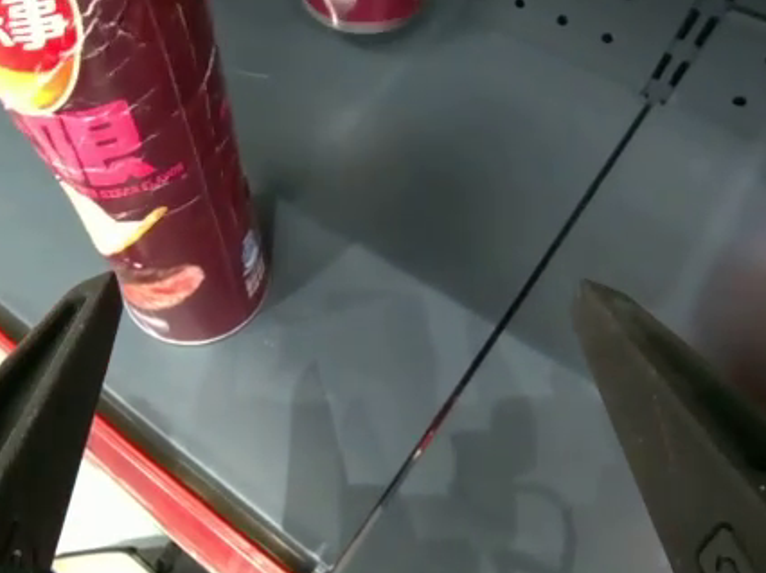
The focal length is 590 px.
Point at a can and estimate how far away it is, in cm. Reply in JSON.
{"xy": [92, 60], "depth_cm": 12.7}
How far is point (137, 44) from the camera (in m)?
0.129
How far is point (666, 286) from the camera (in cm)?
27.7
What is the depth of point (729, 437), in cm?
8.1
